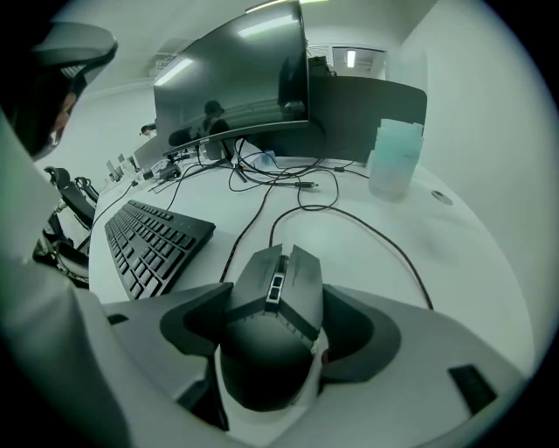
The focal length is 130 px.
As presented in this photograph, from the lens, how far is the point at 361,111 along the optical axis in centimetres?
24.9

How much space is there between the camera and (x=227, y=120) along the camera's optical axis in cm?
28.3

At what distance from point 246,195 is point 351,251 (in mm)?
207

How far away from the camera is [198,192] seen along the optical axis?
30.2 cm

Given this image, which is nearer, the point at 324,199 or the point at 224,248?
the point at 224,248

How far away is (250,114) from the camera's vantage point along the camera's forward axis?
0.853ft

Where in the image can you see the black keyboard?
[158,239]

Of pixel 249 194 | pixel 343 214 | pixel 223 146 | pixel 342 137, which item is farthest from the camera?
pixel 223 146

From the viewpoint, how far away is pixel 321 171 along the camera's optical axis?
32.0 cm

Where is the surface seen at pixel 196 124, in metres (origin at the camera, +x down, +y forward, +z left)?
(-0.295, 0.313, 0.257)

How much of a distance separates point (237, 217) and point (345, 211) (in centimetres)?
16.9

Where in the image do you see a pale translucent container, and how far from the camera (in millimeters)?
(395, 162), 152 millimeters

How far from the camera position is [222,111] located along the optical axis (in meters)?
0.272

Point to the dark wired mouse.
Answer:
(284,263)

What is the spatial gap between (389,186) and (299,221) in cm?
16.7

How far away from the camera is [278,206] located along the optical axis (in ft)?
0.704

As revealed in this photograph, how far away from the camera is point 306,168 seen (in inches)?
12.61

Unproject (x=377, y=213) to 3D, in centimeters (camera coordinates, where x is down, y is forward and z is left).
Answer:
(-1.2, 17.9, -15.3)

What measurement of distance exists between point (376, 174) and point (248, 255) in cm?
23.8

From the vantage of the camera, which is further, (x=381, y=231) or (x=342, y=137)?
(x=342, y=137)
